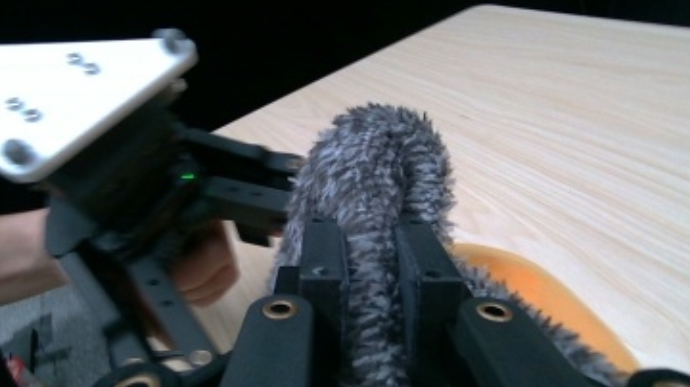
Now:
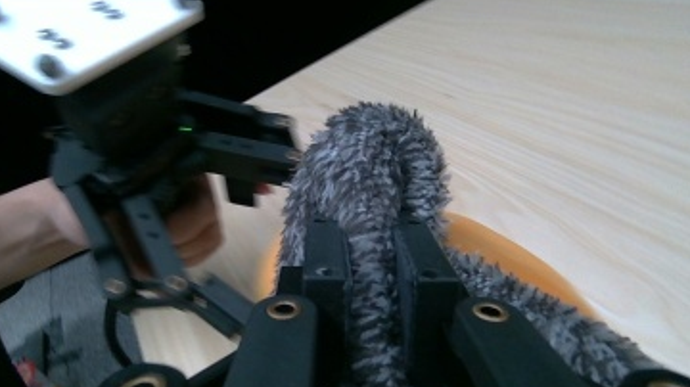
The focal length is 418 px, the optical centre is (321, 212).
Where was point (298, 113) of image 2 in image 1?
[310, 125]
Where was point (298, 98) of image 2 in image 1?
[309, 109]
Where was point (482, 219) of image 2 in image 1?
[497, 242]
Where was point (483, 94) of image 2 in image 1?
[498, 117]
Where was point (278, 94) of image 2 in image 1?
[289, 104]
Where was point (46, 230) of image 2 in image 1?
moved
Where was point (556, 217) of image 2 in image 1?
[573, 245]
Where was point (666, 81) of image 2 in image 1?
[681, 114]
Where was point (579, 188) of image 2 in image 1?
[596, 217]
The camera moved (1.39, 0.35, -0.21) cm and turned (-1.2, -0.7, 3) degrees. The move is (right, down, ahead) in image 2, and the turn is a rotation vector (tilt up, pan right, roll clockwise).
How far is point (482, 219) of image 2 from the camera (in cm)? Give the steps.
In image 1: (497, 242)
Lens distortion: small
Without the rotation = (497, 242) rotated by (1.2, 0.7, -3) degrees = (504, 224)
Shift in x = 504 - 482 = 22 px
Pixels from centre = 504 - 321 = 183 px
Depth = (focal length * move right - pixels from centre * move ahead) / shift = (418 * 1.39 - 183 * (-0.21)) / 22 = (581.02 - (-38.43)) / 22 = 619.45 / 22 = 28.2 cm
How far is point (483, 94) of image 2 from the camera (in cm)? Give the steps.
In image 1: (498, 117)
Lens distortion: small
Without the rotation = (498, 117) rotated by (1.2, 0.7, -3) degrees = (499, 98)
Shift in x = 499 - 483 = 16 px
Pixels from centre = 499 - 321 = 178 px
Depth = (focal length * move right - pixels from centre * move ahead) / shift = (418 * 1.39 - 178 * (-0.21)) / 16 = (581.02 - (-37.38)) / 16 = 618.4 / 16 = 38.6 cm
